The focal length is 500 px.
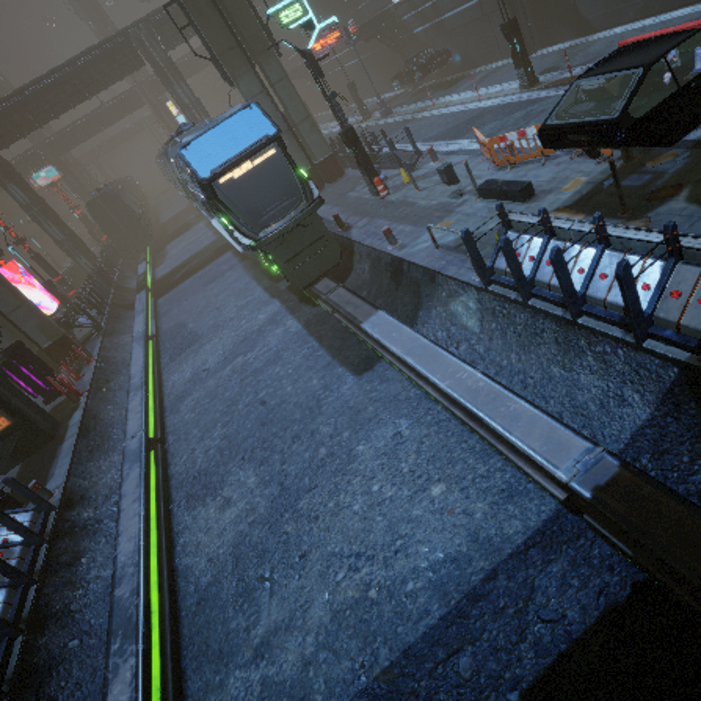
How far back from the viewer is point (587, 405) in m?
7.12

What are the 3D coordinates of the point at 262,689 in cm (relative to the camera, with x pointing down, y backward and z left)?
(460, -695, 116)

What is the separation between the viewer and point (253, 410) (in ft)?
43.8

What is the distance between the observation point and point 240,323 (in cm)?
1918

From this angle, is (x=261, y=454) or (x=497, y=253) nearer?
(x=497, y=253)

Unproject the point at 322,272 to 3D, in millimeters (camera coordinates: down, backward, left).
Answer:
(-2420, -15803, 800)

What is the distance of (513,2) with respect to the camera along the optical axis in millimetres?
22868

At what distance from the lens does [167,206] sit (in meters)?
77.0

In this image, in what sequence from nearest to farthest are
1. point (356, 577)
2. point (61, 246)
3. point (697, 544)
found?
point (697, 544) → point (356, 577) → point (61, 246)

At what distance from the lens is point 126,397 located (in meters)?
18.8

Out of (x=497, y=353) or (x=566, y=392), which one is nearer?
(x=566, y=392)

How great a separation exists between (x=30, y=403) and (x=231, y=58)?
1505cm

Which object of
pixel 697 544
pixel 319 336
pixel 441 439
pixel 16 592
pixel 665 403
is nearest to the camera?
pixel 697 544

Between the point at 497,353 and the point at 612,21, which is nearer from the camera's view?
the point at 497,353

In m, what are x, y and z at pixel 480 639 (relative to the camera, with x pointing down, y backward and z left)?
(3.42, -5.76, -1.55)

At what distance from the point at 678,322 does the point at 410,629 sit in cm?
517

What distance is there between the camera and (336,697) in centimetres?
626

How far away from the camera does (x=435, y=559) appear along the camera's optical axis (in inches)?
273

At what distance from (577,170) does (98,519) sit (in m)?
13.9

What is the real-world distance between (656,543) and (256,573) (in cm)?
640

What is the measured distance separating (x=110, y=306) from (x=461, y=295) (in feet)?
80.7

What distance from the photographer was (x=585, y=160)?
11539mm

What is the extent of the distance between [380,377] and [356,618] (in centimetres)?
538
